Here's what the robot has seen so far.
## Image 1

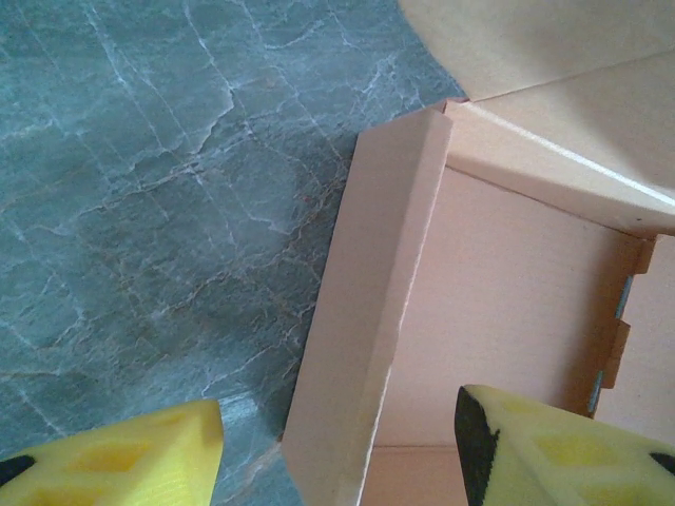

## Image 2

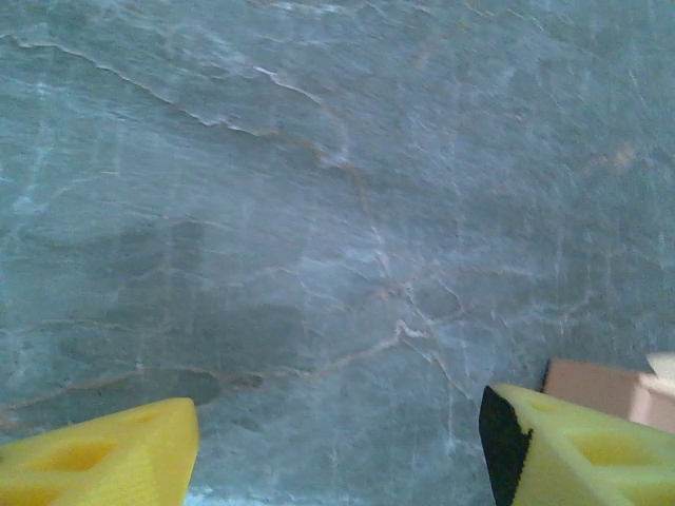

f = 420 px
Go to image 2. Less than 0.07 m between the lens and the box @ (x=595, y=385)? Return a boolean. False
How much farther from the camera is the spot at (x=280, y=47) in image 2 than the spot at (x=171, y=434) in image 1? 0.065 m
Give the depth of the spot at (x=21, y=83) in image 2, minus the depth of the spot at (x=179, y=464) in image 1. 0.039 m
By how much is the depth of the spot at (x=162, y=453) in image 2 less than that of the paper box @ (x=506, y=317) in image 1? 0.085 m
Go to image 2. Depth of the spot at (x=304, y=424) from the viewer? 0.142 m
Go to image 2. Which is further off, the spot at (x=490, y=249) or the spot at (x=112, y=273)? The spot at (x=490, y=249)
